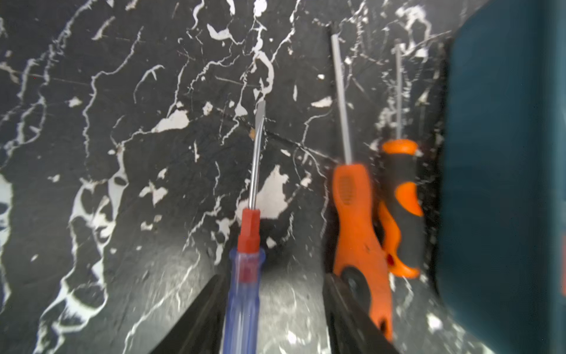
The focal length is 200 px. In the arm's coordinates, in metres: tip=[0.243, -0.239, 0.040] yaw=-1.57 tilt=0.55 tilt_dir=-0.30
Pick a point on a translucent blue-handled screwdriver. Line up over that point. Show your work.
Translucent blue-handled screwdriver: at (248, 233)
Spot straight below the gripper: (268, 260)
Gap right in the picture ~ -0.013 m
Gap up in the picture ~ 0.020 m
Picture right, in the arm's axes = (cos(yaw), sin(yaw)) = (cos(-1.57), sin(-1.57)) = (0.001, -1.000)
Picture up, in the arm's axes = (-sin(yaw), cos(yaw)) = (1.000, 0.001)
Move = gap right * picture right + gap up * picture up = -0.013 * (0.001, -1.000) + 0.020 * (1.000, 0.001) = (0.020, 0.013) m
Target = tip + move = (0.243, -0.239) + (0.020, 0.013) = (0.263, -0.226) m
Length of the move = sqrt(0.020**2 + 0.013**2) = 0.024 m
Lined up already (within 0.02 m)? 0.024 >= 0.02, so no
